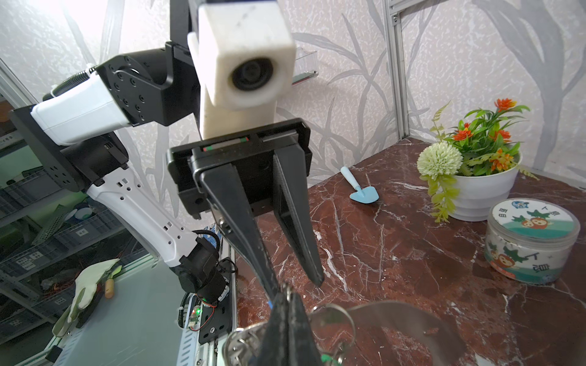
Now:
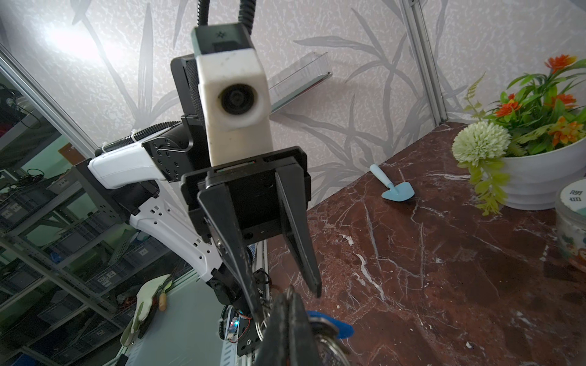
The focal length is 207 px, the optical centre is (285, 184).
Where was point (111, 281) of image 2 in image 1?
[35, 264]
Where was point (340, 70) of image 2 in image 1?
[324, 72]
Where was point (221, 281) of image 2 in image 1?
[188, 269]
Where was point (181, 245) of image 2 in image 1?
[148, 227]
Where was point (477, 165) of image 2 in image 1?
[435, 179]
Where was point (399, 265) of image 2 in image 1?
[361, 261]
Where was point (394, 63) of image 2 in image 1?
[372, 75]
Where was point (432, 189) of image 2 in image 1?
[392, 195]
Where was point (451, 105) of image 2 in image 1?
[414, 123]
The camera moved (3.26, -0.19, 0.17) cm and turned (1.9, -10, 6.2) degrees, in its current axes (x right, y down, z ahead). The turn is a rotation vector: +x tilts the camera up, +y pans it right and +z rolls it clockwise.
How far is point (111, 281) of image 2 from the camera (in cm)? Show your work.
In image 1: (35, 264)
Lens distortion: small
Corrected for the turn = (35, 264) rotated by (-1.9, 10, -6.2) degrees = (115, 279)
Disparity in x = 115 - 111 = 4 px, too small to triangulate
Depth by eye ≈ 211.1 cm
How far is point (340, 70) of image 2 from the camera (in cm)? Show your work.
In image 1: (324, 72)
Lens distortion: small, but non-square pixels can throw off triangulation
Depth by eye ≈ 66.2 cm
